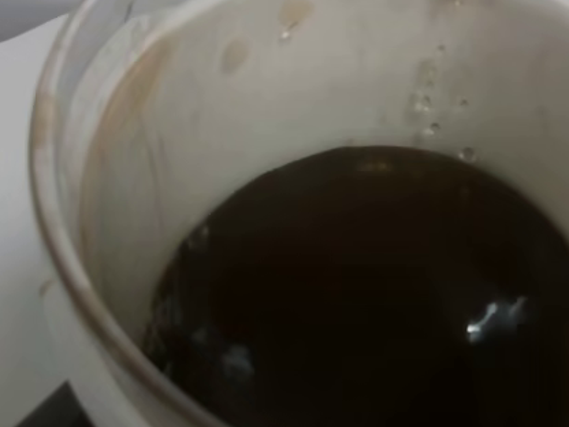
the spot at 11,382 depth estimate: 29.8 centimeters
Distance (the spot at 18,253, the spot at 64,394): 23.7 centimeters
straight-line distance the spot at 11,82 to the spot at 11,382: 13.8 centimeters
